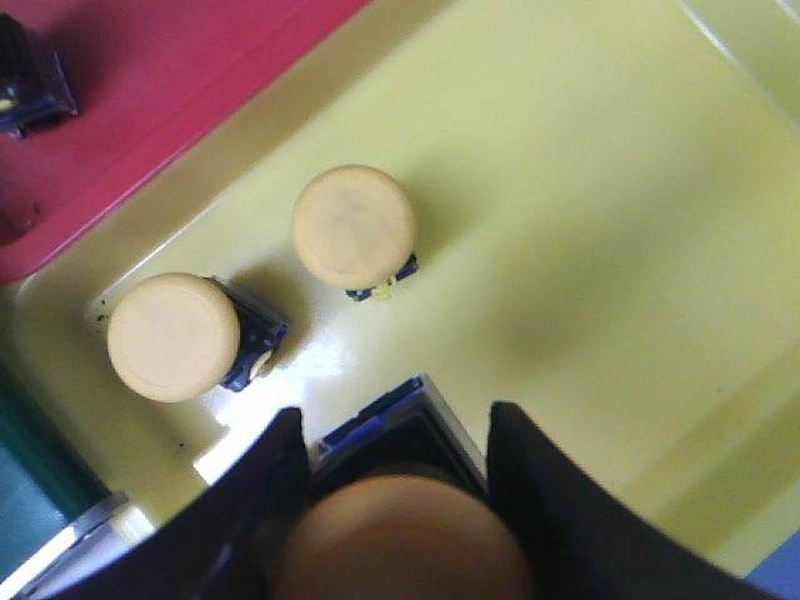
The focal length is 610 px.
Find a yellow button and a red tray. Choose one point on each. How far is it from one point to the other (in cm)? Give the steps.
Yellow button: at (173, 330), depth ≈ 18.6 cm
Red tray: at (159, 69), depth ≈ 27.5 cm
Difference across the image ≈ 11.6 cm
Depth difference = 27.5 - 18.6 = 8.9 cm
Straight-line distance = √(difference across the image² + depth difference²) = √(11.6² + 8.9²) = 14.6 cm
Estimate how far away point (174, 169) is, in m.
0.243
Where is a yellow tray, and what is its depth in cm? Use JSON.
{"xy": [601, 175], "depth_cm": 26.5}
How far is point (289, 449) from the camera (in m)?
0.095
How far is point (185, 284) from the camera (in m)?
0.188
